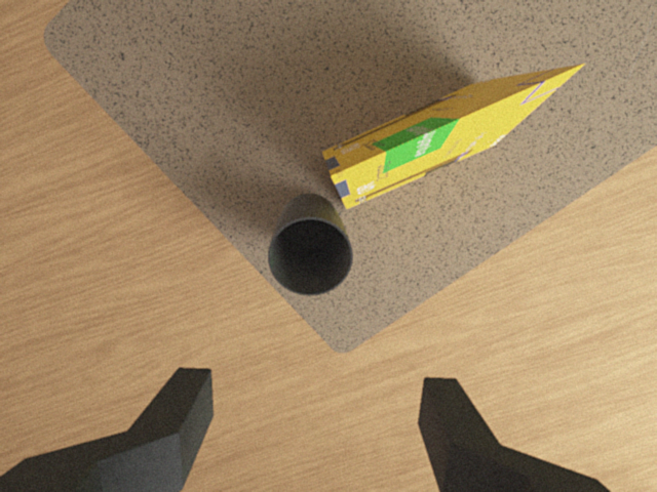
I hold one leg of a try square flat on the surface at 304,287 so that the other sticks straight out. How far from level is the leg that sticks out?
0 deg
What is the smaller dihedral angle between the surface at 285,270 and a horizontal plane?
89 deg
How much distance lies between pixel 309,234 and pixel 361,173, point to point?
9.9 centimetres
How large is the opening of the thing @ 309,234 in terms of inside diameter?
4.6 centimetres
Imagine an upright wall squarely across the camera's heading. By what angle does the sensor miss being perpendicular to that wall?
21 deg
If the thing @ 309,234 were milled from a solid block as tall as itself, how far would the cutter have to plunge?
6.7 centimetres
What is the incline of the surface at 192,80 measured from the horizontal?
0 deg
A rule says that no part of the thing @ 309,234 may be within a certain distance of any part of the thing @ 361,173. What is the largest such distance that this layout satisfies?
0.7 centimetres
